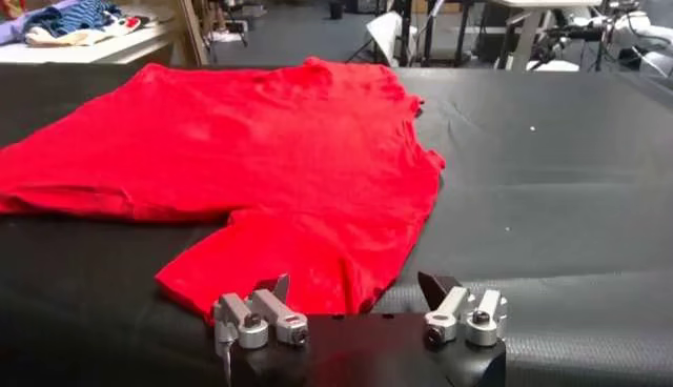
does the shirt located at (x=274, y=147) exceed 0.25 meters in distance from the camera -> yes
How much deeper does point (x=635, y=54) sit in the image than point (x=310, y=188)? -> approx. 1.177 meters
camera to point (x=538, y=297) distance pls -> approx. 0.240 meters
